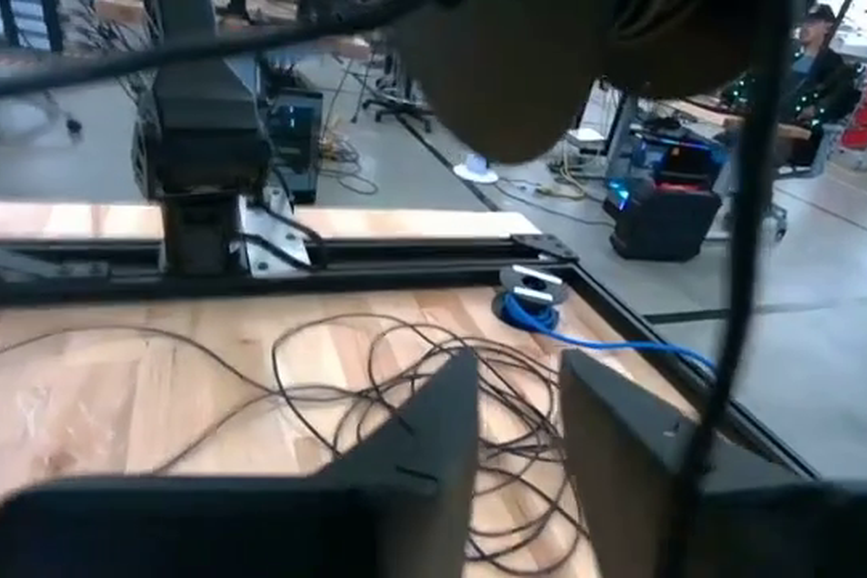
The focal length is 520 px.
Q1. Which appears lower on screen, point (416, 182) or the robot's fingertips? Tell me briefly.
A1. The robot's fingertips are lower in the photo.

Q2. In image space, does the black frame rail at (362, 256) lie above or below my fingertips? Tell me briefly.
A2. In the camera image, the black frame rail at (362, 256) is above the fingertips.

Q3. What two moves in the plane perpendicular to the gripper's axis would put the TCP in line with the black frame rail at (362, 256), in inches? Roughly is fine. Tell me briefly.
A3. Shift 5 inches to the left and 4 inches down.

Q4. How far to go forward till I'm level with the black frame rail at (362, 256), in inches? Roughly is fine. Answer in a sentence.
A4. Only counting the approach direction, the black frame rail at (362, 256) is forward of the fingertip plane by 16 inches.

